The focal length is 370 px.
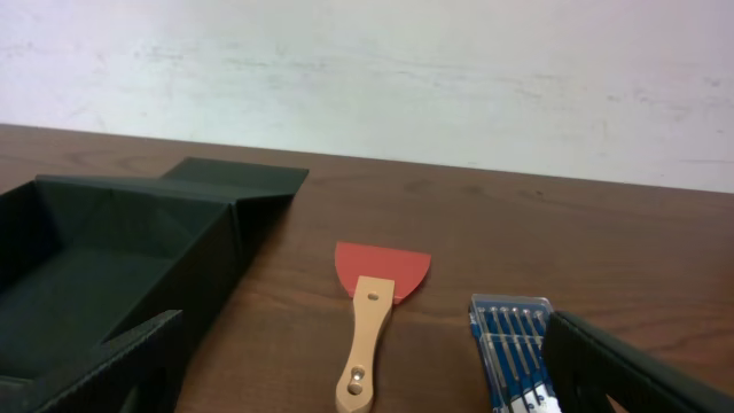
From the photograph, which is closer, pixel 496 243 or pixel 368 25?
pixel 496 243

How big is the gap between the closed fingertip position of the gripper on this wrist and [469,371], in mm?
222

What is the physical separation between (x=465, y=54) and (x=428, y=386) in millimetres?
432

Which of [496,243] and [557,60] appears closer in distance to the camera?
[496,243]

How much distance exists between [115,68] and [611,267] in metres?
0.760

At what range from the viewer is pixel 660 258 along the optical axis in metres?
0.419

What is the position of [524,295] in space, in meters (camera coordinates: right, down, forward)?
(0.154, 0.087, 0.355)

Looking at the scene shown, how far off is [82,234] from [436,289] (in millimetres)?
355

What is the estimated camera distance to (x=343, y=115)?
0.580 m

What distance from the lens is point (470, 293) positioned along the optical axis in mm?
355

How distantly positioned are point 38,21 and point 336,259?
633 millimetres

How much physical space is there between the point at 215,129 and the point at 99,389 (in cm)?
61.8

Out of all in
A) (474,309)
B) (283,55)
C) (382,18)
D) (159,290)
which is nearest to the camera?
(159,290)

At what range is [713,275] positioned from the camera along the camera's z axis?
39.6 centimetres

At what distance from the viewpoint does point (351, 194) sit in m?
0.512

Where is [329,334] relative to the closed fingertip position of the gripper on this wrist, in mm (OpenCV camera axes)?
(-28, 71, 210)

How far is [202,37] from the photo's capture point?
553 mm

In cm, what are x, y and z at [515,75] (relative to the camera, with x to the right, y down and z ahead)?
(21.4, -18.3, 52.2)

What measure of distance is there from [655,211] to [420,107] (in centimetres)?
36.0

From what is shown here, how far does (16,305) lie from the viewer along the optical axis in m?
0.312

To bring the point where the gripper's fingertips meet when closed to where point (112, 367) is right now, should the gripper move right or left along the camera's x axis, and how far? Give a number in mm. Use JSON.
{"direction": "left", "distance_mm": 45}

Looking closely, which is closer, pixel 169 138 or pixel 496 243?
pixel 496 243

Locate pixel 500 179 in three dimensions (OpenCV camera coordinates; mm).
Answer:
(214, -40, 581)

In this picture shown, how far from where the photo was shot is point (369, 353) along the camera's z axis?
0.902 ft

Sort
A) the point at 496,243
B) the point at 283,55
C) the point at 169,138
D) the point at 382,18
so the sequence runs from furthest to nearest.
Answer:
the point at 169,138
the point at 283,55
the point at 382,18
the point at 496,243

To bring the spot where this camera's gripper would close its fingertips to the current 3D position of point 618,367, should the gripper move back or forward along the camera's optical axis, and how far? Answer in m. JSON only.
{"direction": "back", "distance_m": 0.026}

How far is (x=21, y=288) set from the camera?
328 millimetres
